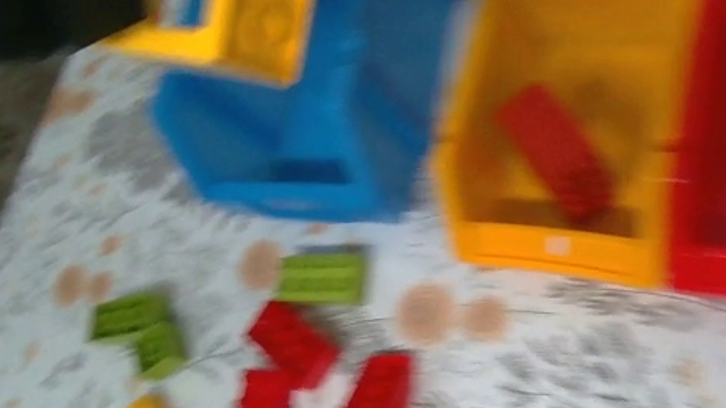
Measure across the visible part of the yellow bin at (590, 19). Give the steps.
Actual size ≈ 12.0 cm
Edge pixels: (459, 78), (681, 109)
Apparent size = √((681 - 459)² + (109 - 78)²) = 224 px
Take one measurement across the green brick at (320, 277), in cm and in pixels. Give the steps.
Actual size ≈ 3.2 cm
Edge pixels: (320, 255), (320, 302)
Apparent size = 302 - 255 = 47 px
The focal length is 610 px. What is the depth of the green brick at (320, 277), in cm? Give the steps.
Distance from the camera = focal length × actual size / apparent size = 610 × 3.2 / 47 = 41.5 cm
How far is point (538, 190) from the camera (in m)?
0.385
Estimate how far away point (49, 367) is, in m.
0.524
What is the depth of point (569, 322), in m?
0.356
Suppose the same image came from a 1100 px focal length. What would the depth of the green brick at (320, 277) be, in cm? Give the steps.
Distance from the camera = focal length × actual size / apparent size = 1100 × 3.2 / 47 = 74.9 cm
